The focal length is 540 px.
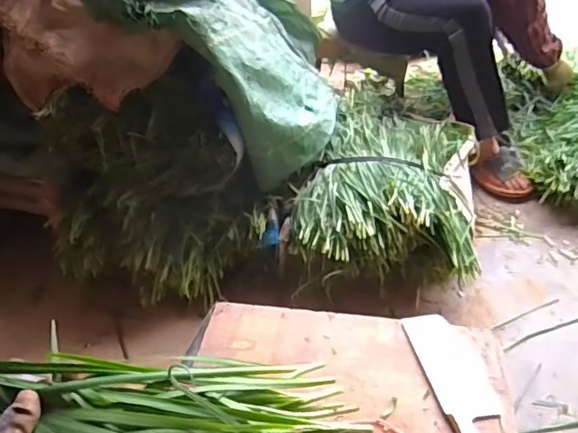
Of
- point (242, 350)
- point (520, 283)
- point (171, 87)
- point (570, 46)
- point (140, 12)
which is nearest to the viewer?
point (242, 350)

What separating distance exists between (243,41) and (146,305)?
2.028 feet

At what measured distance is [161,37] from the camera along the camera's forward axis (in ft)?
3.568

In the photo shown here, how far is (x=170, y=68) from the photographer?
1.099 metres

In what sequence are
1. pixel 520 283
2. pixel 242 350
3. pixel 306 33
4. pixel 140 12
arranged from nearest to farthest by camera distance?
pixel 242 350
pixel 140 12
pixel 520 283
pixel 306 33

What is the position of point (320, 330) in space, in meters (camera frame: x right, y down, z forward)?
(0.047, 0.179, 0.851)

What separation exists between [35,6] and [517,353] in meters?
1.305

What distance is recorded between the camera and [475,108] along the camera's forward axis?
151.5 centimetres

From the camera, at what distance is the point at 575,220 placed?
141.4 cm

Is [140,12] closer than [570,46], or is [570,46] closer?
[140,12]

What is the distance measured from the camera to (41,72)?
1.176 meters

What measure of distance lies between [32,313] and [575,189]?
1354 mm

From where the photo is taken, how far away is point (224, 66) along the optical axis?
101.9 cm

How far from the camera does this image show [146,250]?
3.861ft

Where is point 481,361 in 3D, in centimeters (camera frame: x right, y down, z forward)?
(26.9, 20.7, 78.8)

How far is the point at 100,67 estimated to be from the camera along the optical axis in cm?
108.8

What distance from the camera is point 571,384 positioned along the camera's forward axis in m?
1.099

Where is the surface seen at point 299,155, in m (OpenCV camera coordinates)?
(0.019, -0.133, 1.191)

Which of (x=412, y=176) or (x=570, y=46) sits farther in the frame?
(x=570, y=46)

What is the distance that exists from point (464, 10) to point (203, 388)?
1.295m

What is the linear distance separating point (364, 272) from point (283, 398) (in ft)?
2.511

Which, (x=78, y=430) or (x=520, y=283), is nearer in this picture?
(x=78, y=430)

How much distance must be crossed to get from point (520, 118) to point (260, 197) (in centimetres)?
100.2
